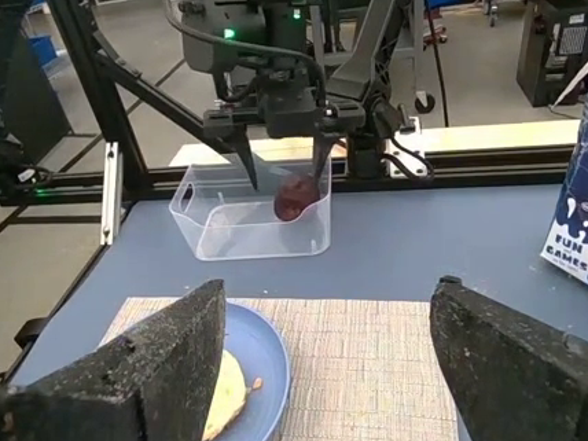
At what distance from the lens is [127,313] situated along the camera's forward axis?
50.7cm

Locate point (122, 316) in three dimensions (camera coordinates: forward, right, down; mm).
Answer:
(504, -198, 111)

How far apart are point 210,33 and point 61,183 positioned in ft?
1.676

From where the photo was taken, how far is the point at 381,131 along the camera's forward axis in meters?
0.584

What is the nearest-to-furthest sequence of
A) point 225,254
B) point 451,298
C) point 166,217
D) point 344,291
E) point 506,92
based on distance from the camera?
1. point 451,298
2. point 344,291
3. point 225,254
4. point 166,217
5. point 506,92

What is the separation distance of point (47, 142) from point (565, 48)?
3.312m

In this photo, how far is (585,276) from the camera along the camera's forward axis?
43.0 cm

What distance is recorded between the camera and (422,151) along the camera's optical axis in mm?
652

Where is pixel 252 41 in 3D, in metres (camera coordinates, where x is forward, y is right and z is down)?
(0.420, -0.040, -0.171)

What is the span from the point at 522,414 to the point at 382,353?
360 mm

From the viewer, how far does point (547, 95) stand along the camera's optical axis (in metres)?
2.575

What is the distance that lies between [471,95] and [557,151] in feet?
7.813

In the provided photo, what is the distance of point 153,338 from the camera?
7.1 centimetres

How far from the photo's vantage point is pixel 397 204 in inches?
23.73

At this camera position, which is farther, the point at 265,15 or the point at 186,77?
the point at 186,77

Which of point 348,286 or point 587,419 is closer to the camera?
point 587,419

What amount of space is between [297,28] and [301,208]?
0.215m

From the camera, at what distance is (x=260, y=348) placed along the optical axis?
0.420 m

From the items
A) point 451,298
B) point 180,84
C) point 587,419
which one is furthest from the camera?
point 180,84

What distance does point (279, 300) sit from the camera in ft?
1.614

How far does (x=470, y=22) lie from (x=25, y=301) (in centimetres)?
400.5

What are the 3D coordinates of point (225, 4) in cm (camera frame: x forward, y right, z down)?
(40.2, -6.3, -19.8)

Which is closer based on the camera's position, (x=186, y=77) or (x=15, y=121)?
(x=15, y=121)
